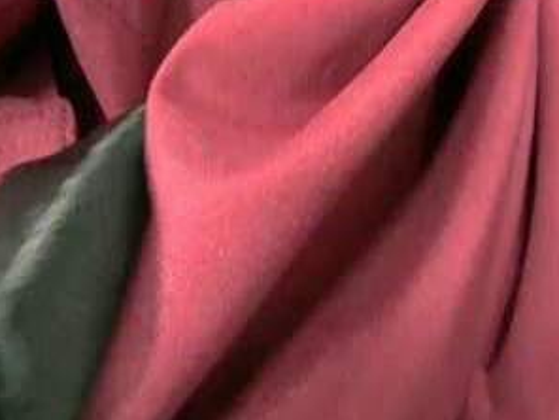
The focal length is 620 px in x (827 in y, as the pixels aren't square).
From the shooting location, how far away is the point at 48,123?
0.126 metres

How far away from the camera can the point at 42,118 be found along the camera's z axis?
0.126 metres

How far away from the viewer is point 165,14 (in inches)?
5.62

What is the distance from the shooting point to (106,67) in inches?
4.91

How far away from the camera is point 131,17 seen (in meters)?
0.128

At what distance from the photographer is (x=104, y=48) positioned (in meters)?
0.124
